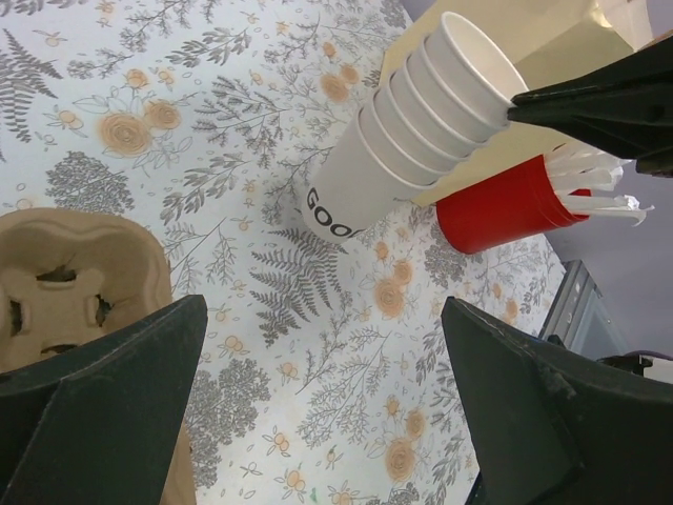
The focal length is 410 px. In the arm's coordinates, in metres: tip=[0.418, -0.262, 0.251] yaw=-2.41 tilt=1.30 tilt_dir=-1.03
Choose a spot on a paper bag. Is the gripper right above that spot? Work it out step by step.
Paper bag: pixel (557, 41)
Spot straight below the gripper: (163, 361)
Offset right in the picture ≈ 0.193 m
Offset up in the picture ≈ 0.227 m
Picture right, in the arm's axes = (cos(yaw), sin(yaw)) = (cos(-2.41), sin(-2.41)) = (-0.744, -0.668)
Picture up, in the arm's axes = (-sin(yaw), cos(yaw)) = (0.668, -0.744)
Move = offset right × picture right + offset up × picture up = 0.193 × (-0.744, -0.668) + 0.227 × (0.668, -0.744) = (0.008, -0.298) m
Target = tip + move = (0.418, -0.262) + (0.008, -0.298) = (0.426, -0.560) m
Length of the move = √(0.008² + (-0.298)²) = 0.298 m
Lined up (within 0.02 m)? 0.298 ≥ 0.02, so no
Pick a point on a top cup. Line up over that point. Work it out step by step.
Top cup: pixel (485, 86)
Spot straight below the gripper: (163, 361)
Offset right in the picture ≈ 0.103 m
Offset up in the picture ≈ 0.145 m
Picture right, in the arm's axes = (cos(yaw), sin(yaw)) = (cos(-2.41), sin(-2.41)) = (-0.744, -0.668)
Picture up, in the arm's axes = (-sin(yaw), cos(yaw)) = (0.668, -0.744)
Move = offset right × picture right + offset up × picture up = 0.103 × (-0.744, -0.668) + 0.145 × (0.668, -0.744) = (0.020, -0.177) m
Target = tip + move = (0.418, -0.262) + (0.020, -0.177) = (0.438, -0.439) m
Length of the move = √(0.020² + (-0.177)²) = 0.178 m
Lined up before the move (within 0.02 m)? 0.178 ≥ 0.02, so no
